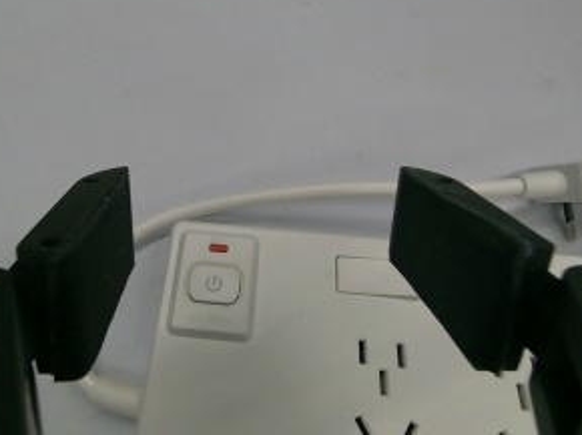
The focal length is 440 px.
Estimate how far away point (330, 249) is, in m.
0.164
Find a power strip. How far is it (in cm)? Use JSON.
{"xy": [304, 347], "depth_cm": 14.6}
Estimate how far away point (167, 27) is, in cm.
25.8
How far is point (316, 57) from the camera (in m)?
0.246
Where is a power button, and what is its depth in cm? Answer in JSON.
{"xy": [215, 279], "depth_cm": 15.6}
